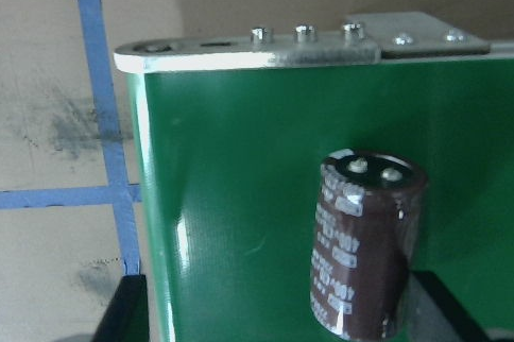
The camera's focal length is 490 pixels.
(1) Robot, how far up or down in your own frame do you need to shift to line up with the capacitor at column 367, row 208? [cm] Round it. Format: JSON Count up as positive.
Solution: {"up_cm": 3}
